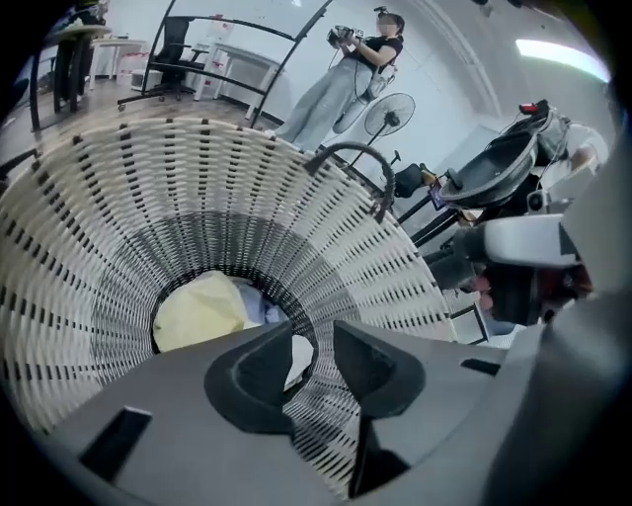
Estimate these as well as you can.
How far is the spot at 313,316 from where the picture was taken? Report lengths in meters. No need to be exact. Depth: 0.34 m.
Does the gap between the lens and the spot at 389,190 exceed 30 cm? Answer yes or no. No.
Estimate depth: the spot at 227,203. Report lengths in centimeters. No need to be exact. 21 cm or so.
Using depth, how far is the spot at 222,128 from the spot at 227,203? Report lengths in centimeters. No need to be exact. Around 11 cm, point to point.
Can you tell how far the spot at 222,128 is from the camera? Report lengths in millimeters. That's 127 mm.
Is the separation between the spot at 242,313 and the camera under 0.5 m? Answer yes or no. Yes.
